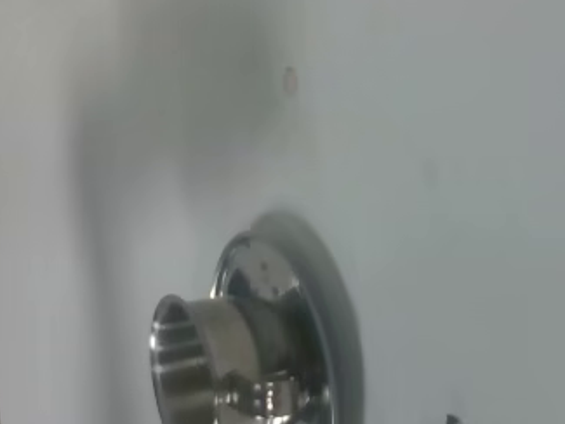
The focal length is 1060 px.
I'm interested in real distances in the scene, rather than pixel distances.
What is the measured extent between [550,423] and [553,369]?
0.044 feet

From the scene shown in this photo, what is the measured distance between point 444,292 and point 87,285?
34.2 cm

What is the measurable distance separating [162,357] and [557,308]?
0.16 meters

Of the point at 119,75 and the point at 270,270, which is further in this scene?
the point at 119,75

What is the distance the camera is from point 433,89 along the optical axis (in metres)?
0.28

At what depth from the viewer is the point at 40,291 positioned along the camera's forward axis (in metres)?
0.69

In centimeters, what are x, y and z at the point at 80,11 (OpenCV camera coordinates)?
(-10.2, -10.1, 54.2)

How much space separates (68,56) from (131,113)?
98 mm

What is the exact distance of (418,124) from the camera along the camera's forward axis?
11.24 inches

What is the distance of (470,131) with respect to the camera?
0.27 metres

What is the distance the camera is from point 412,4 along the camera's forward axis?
28.2 cm

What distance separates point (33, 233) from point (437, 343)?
1.469 feet

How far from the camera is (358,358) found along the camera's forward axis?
0.33 metres

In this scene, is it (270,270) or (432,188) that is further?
(270,270)

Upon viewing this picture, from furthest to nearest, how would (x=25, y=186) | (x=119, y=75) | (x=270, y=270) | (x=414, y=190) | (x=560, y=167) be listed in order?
(x=25, y=186) → (x=119, y=75) → (x=270, y=270) → (x=414, y=190) → (x=560, y=167)

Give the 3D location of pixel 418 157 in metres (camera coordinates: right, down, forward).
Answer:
(0.037, -0.015, 0.287)

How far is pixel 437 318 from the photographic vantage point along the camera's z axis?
0.943 feet

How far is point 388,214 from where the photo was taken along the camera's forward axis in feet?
1.00

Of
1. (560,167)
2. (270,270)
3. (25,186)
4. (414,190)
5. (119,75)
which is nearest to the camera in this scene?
(560,167)

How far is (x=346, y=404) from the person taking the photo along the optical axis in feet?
1.10

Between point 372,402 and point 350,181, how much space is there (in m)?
0.07

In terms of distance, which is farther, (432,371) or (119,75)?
(119,75)

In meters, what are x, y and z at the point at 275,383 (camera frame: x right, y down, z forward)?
(-0.002, 0.054, 0.333)
